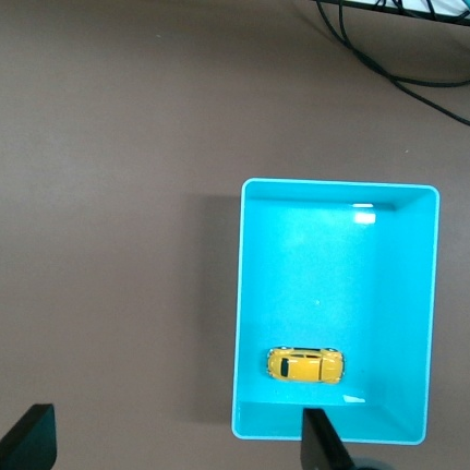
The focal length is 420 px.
Would the gripper have to move left or right to meet the yellow beetle car?
right
How far in front of the end effector tip, along its axis, is the yellow beetle car? A rough figure will do.
41 cm
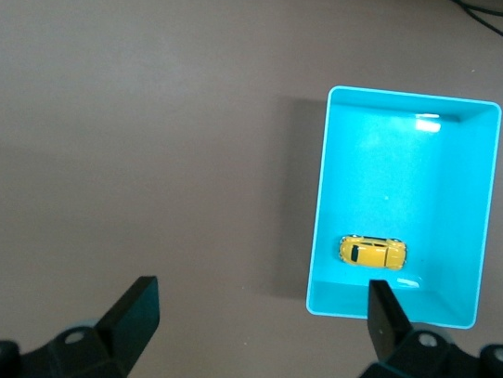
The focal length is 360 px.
Would the gripper have to move left or right to meet the yellow beetle car?
right
How far in front of the end effector tip, along its axis, is the yellow beetle car? A rough figure will do.
39 cm
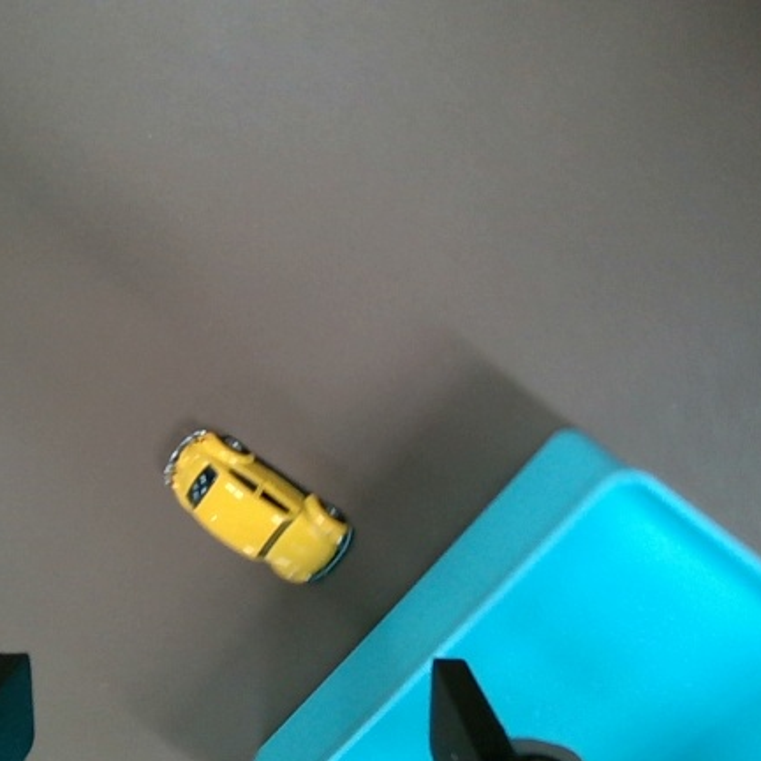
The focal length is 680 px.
Would the gripper have to move left or right to meet the turquoise bin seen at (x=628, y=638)?
right
How far in front of the end effector tip, along its axis, is the turquoise bin? A rough figure will do.
23 cm
